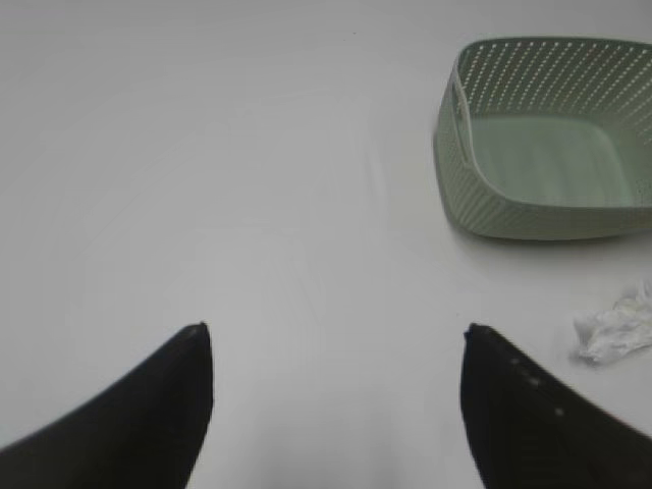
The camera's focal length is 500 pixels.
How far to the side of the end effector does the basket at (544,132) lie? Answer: right by 202 mm
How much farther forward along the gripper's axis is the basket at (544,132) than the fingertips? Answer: 386 mm
